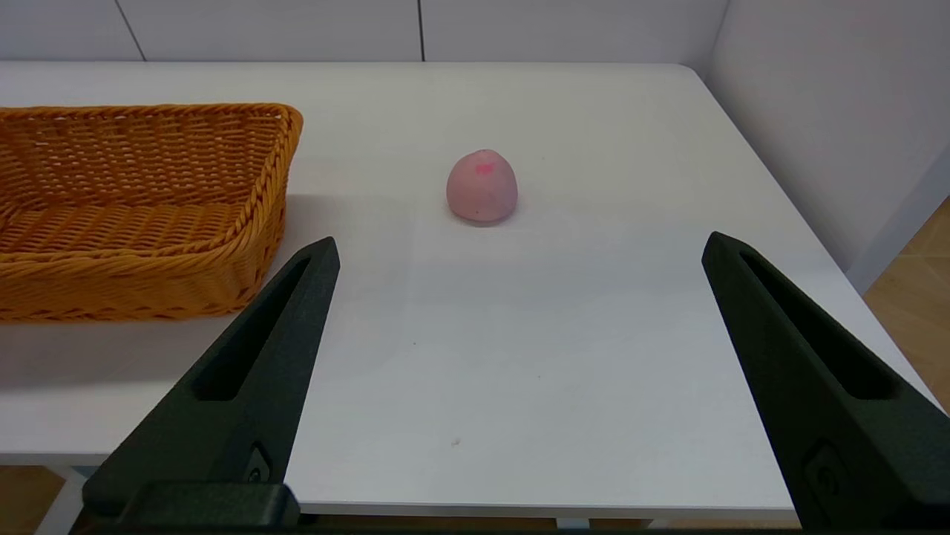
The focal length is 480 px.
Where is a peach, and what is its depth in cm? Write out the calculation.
Location: (482, 187)
Edges: (482, 149), (482, 225)
Size in pixels = 225 - 149 = 76 px
Real size ≈ 6.1 cm
Depth = focal length * real size / size in pixels = 480 * 6.1 / 76 = 38.5 cm
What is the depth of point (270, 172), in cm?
32.2
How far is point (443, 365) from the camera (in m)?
0.295
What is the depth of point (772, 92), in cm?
49.3
